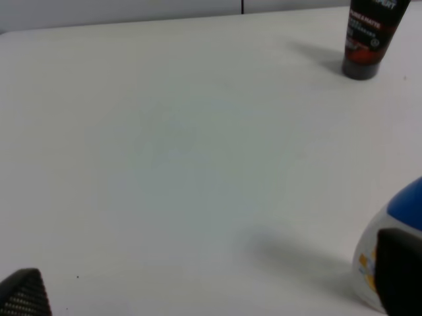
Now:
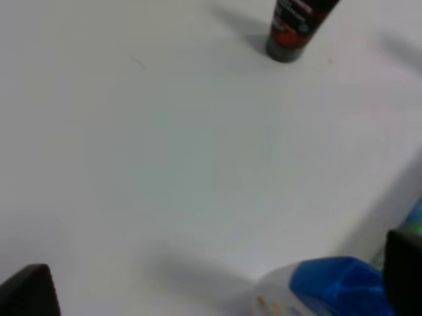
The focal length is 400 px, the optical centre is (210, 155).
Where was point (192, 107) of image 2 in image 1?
[278, 119]
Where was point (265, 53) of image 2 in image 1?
[342, 74]
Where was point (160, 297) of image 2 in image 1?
[261, 272]
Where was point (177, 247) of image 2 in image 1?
[273, 230]
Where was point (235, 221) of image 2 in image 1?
[326, 209]
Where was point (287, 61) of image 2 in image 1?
[363, 79]
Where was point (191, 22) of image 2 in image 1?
[272, 57]
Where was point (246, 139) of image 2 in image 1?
[330, 142]
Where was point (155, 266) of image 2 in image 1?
[254, 245]
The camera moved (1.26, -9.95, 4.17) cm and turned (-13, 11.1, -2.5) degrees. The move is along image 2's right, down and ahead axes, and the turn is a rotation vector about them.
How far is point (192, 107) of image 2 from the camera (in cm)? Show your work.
Match in image 1: (278, 119)
Lens distortion: small
Corrected for the turn = (278, 119) rotated by (13, -11.1, 2.5) degrees = (204, 26)
Shift in y = 26 - 107 = -81 px
Pixels from centre = 26 - 155 = -129 px
Depth = (focal length * move down - pixels from centre * move ahead) / shift = (400 * (-9.95) - (-129) * 4.17) / (-81) = (-3980 - (-537.93)) / (-81) = -3442.07 / (-81) = 42.5 cm
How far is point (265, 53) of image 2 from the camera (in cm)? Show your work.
Match in image 1: (342, 74)
Lens distortion: small
Corrected for the turn = (342, 74) rotated by (13, -11.1, 2.5) degrees = (272, -16)
Shift in y = -16 - 53 = -69 px
Pixels from centre = -16 - 155 = -171 px
Depth = (focal length * move down - pixels from centre * move ahead) / shift = (400 * (-9.95) - (-171) * 4.17) / (-69) = (-3980 - (-713.07)) / (-69) = -3266.93 / (-69) = 47.3 cm
